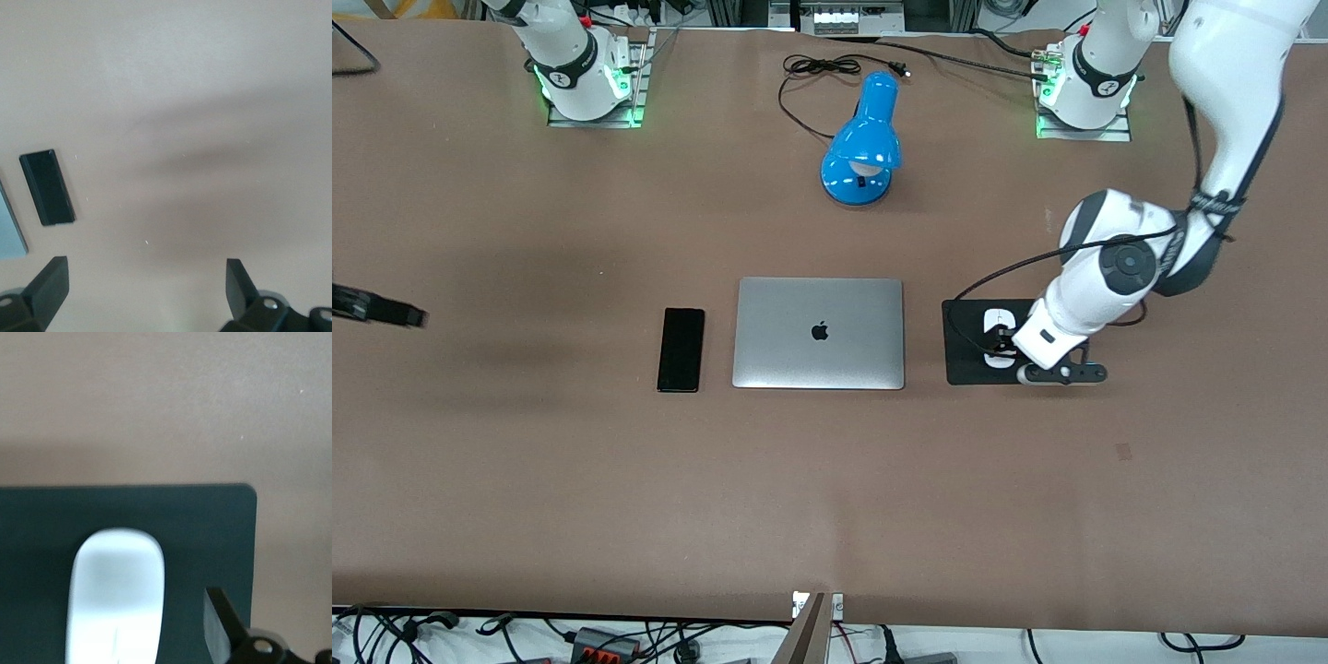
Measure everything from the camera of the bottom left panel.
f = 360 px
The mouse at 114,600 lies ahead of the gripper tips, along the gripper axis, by 0.072 meters.
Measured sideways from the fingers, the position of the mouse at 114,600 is 0.004 meters to the right.
